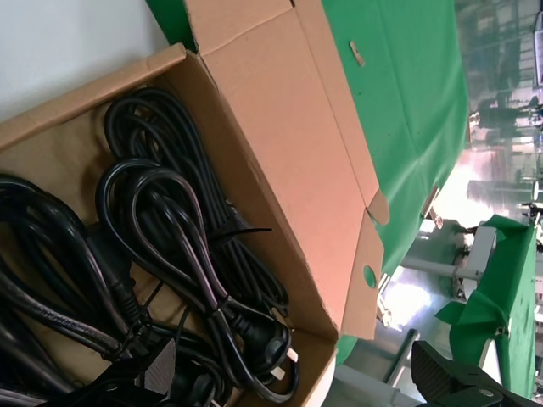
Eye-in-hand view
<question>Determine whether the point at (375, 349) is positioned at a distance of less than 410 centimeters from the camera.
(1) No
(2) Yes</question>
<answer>2</answer>
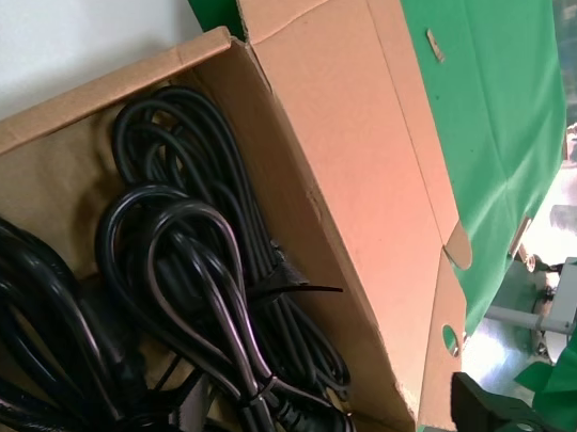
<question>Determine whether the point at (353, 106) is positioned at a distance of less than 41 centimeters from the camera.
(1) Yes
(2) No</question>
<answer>1</answer>
